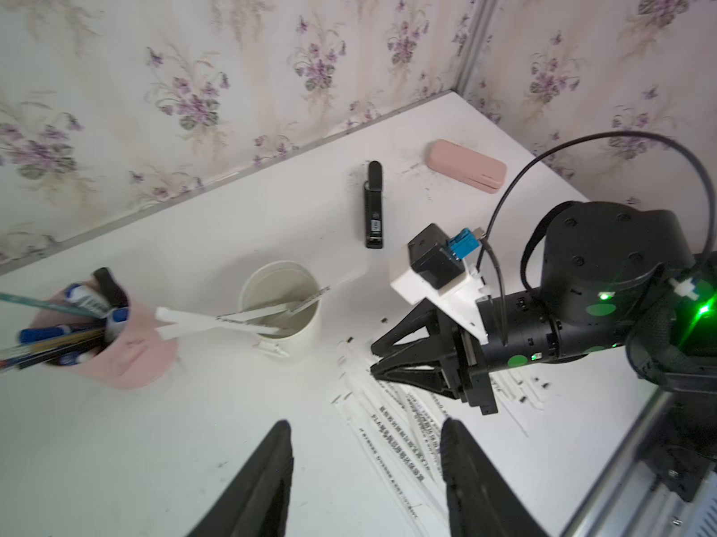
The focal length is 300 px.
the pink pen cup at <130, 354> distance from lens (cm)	34.9
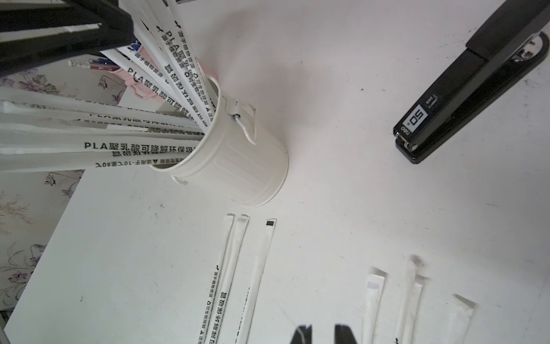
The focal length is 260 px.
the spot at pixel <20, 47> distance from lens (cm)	15.6
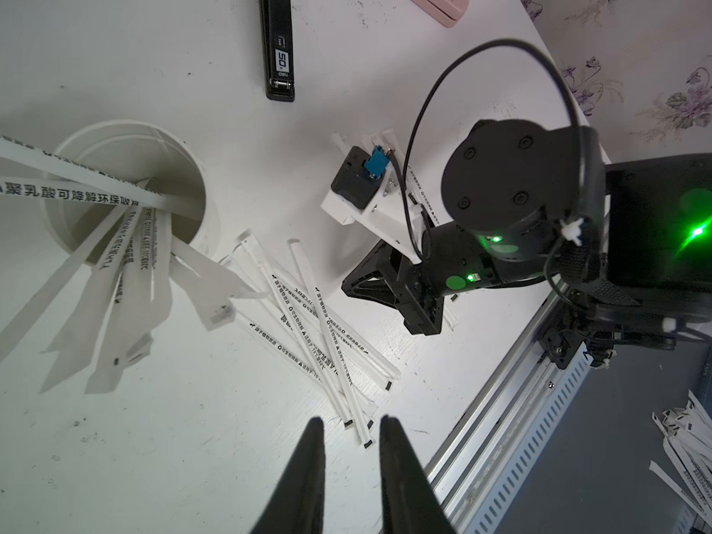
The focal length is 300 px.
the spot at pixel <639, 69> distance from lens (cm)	50.4
